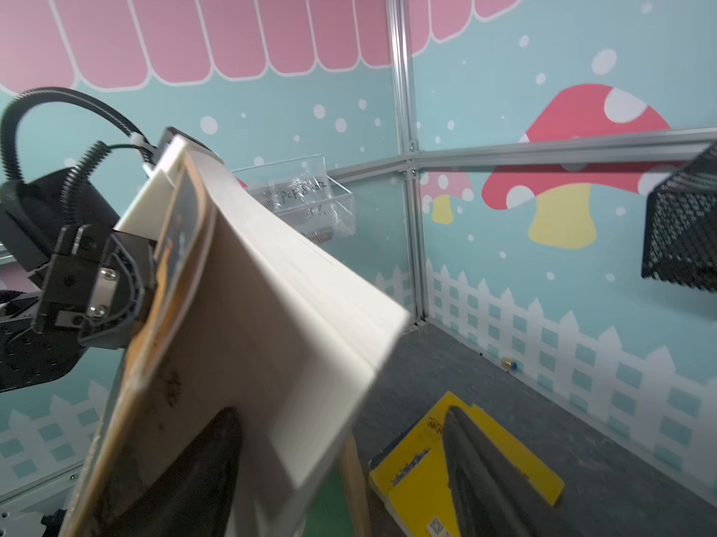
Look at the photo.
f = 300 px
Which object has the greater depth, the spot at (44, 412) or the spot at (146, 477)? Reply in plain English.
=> I think the spot at (44, 412).
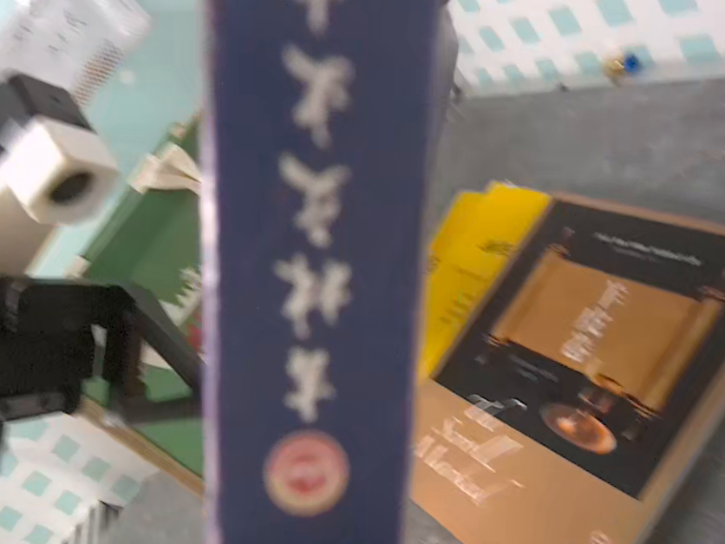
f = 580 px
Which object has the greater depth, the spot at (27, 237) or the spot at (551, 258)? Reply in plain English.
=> I think the spot at (551, 258).
